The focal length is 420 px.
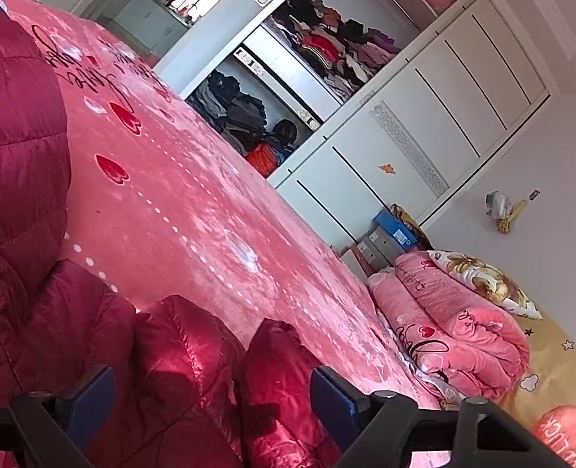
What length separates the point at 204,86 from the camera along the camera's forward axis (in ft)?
7.555

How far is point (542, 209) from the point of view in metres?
1.849

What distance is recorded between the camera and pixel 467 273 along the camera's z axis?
4.087ft

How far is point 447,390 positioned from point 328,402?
3.914 feet

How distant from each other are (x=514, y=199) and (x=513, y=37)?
1.067 m

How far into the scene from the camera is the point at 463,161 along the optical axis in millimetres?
2438

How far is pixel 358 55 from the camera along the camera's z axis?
7.761 feet

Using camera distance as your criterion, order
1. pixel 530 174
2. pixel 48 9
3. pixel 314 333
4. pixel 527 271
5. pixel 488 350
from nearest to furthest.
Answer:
pixel 314 333
pixel 48 9
pixel 488 350
pixel 527 271
pixel 530 174

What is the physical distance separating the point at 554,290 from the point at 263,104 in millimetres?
1863

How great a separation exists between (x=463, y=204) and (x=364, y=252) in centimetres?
71.6

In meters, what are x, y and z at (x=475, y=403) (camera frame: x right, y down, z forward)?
(0.048, 0.040, 0.091)

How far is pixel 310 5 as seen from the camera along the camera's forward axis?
2.301 m

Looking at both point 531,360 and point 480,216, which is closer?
point 531,360

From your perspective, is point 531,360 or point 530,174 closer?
point 531,360

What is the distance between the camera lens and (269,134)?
250.2 centimetres

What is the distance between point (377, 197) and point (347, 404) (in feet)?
8.024

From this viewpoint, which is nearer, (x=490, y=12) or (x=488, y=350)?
(x=488, y=350)

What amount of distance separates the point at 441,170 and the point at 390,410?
8.453 ft

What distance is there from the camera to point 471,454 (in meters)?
0.067

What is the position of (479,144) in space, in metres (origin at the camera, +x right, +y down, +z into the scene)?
(1.219, -0.570, 2.403)

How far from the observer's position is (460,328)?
3.672ft

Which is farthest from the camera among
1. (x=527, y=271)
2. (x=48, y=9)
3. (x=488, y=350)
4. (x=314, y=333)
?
(x=527, y=271)

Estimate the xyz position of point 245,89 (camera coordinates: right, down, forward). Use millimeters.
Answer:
(-229, -864, 2391)
